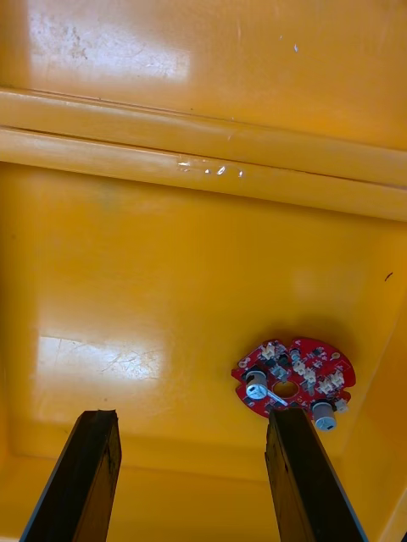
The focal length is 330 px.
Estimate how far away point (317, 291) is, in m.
0.242
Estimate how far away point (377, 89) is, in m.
0.198
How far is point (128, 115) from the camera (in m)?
0.147
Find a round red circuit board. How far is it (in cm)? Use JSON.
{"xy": [292, 378], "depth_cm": 25.5}
